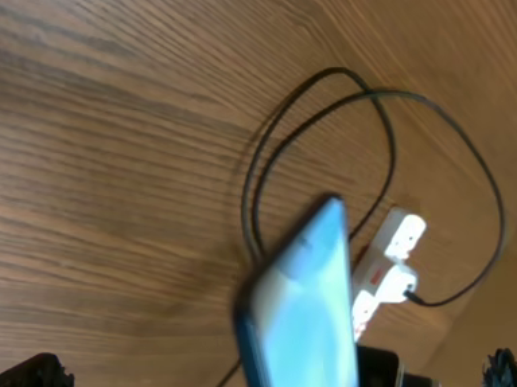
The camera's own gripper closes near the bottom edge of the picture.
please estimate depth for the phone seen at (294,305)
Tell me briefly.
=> Roughly 5 in from the viewpoint.
